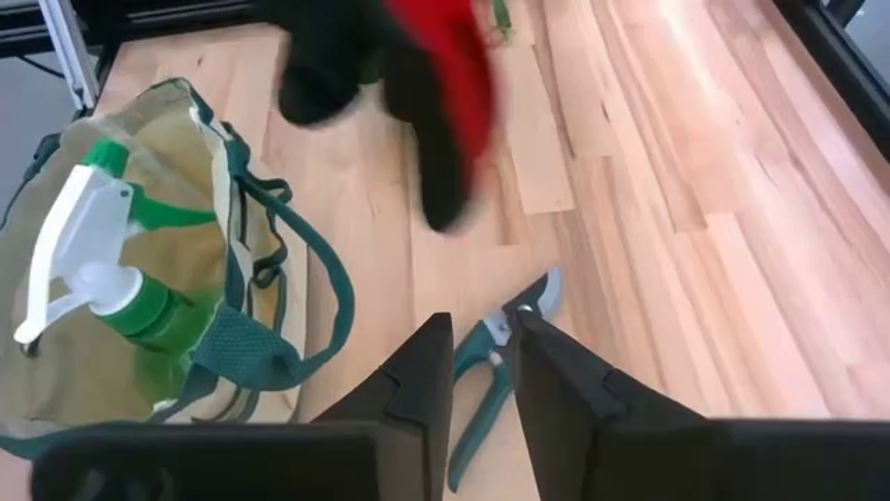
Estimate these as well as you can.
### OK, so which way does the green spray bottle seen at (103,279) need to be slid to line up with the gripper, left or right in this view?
Right.

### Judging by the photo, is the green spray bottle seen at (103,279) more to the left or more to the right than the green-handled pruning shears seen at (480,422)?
Left.

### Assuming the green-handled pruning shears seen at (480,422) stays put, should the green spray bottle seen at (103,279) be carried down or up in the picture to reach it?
Down.

